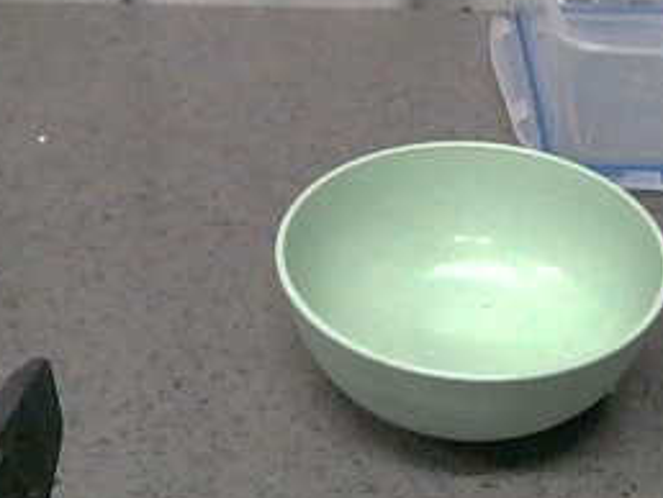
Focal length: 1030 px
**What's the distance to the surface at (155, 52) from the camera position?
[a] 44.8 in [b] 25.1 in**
[b]

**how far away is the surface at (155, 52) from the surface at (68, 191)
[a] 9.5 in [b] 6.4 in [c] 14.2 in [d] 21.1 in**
[b]

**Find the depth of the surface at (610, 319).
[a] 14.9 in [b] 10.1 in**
[a]

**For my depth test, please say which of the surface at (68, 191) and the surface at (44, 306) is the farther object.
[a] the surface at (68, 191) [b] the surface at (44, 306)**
[a]

